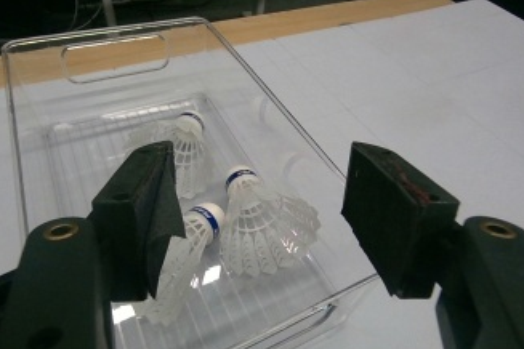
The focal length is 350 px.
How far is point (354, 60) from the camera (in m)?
0.419
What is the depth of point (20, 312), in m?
0.054
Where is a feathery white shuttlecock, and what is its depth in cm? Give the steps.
Location: (204, 218)
Endpoints: (149, 321), (214, 204)
Size in the image = √((214 − 149)² + (321 − 204)²) = 134 px
Actual size ≈ 8.0 cm
Depth = focal length × actual size / size in the image = 350 × 8.0 / 134 = 20.9 cm
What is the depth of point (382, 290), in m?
0.232
